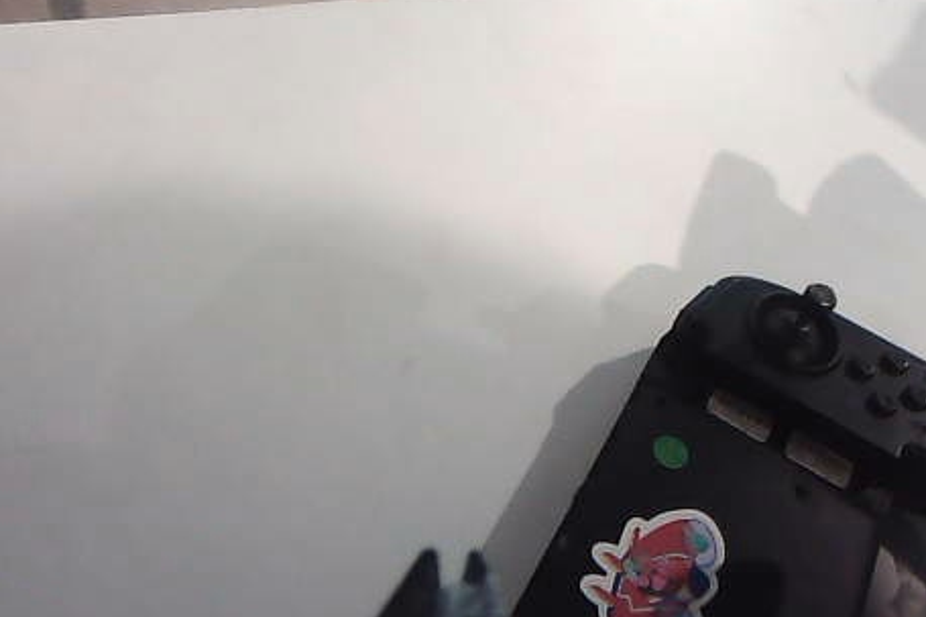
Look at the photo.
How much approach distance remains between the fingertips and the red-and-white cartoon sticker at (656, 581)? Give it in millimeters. 100
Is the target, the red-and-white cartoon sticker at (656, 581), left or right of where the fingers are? right
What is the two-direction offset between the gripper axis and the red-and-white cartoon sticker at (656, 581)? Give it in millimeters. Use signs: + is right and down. (39, 120)
